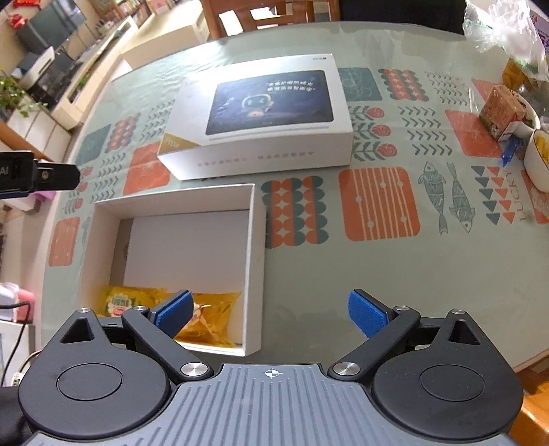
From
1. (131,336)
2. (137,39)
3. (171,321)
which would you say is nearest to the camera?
(131,336)

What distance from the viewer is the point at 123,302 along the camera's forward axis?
27.9cm

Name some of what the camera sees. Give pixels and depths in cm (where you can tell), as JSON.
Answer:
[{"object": "white tablet box", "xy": [261, 117], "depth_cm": 29.2}, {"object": "open white box", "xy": [256, 261], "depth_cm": 26.9}, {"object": "small carton", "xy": [501, 113]}, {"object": "white bowl", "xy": [539, 161]}]

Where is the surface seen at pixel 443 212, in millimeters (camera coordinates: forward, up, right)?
(284, 30, 228)

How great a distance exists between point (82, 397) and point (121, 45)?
11.710 feet

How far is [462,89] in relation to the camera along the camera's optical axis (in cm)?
34.2

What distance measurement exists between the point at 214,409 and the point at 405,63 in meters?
0.587

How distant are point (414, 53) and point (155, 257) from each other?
640 millimetres

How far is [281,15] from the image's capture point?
0.572m

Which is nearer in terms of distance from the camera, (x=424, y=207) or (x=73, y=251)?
(x=424, y=207)

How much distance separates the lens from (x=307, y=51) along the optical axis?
0.431 metres

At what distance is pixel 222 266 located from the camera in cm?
30.9

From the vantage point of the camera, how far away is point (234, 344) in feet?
0.905

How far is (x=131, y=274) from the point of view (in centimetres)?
33.0

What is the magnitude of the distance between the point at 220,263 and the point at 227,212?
0.066 meters

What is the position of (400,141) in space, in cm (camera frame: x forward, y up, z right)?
(32.8, 13.9, 19.1)

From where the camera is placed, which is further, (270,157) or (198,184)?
(198,184)

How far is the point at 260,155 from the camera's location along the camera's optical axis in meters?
0.309
